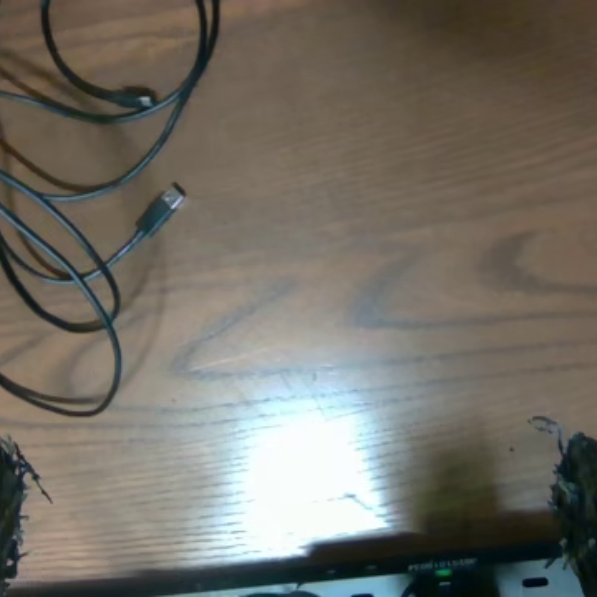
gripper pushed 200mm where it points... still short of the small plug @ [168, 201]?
Yes
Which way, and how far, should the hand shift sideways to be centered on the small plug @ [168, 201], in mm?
My estimate is 78mm to the left.
